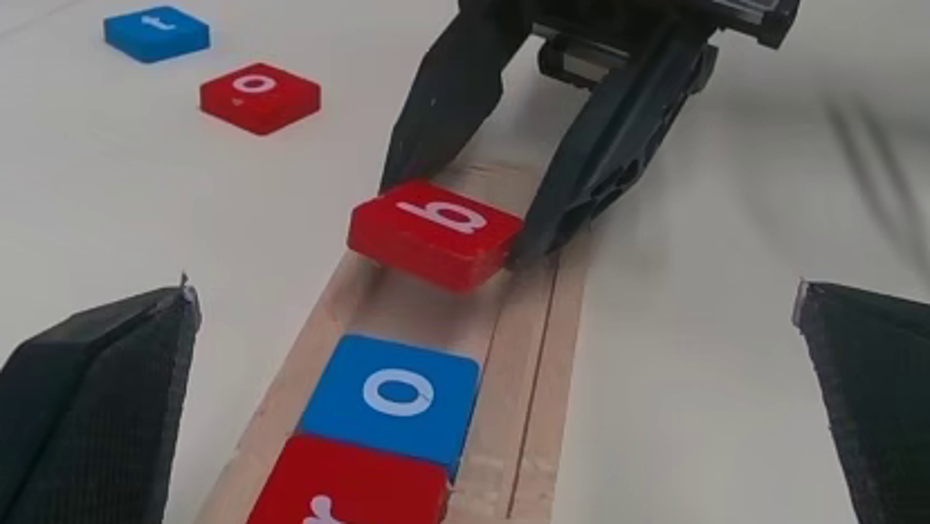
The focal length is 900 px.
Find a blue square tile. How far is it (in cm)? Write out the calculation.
Position in the image: (396, 399)
Endpoints: (322, 377), (469, 418)
Apparent size = sqrt((469 - 322)^2 + (418 - 377)^2) = 153 px
Actual size ≈ 3.1 cm
Distance from the camera = focal length * actual size / apparent size = 900 * 3.1 / 153 = 18.2 cm
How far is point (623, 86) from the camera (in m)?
0.217
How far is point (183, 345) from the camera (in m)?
0.100
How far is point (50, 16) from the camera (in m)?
0.371
